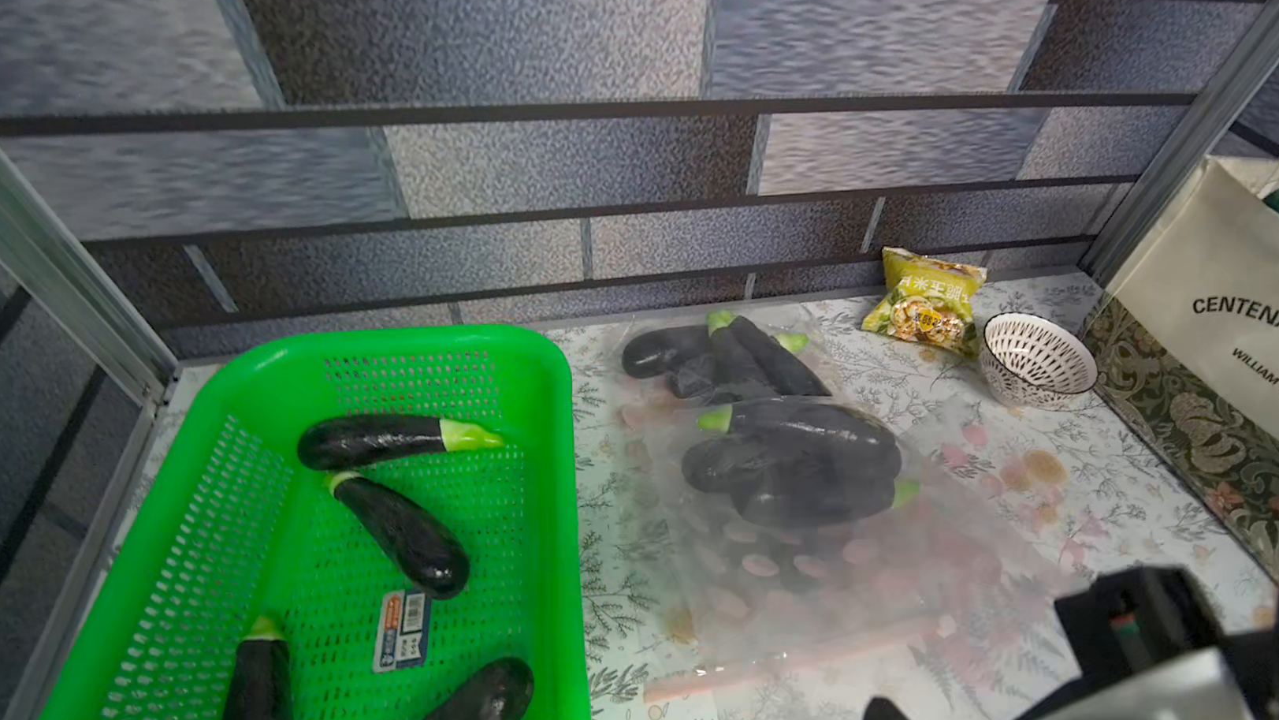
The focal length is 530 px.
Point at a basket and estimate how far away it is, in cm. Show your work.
Location: (1037, 360)
Edges: (980, 356), (1096, 366)
Size in the image = √((1096 - 980)² + (366 - 356)²) = 116 px
True size ≈ 12.5 cm
Distance from the camera = focal length · true size / size in the image = 530 · 12.5 / 116 = 57.1 cm
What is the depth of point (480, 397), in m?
0.470
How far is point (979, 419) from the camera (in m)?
0.567
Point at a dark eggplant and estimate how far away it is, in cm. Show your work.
Location: (659, 351)
Edges: (621, 362), (707, 336)
Size in the image = √((707 - 621)² + (362 - 336)²) = 90 px
True size ≈ 9.3 cm
Distance from the camera = focal length · true size / size in the image = 530 · 9.3 / 90 = 54.8 cm
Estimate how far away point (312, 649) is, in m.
0.375
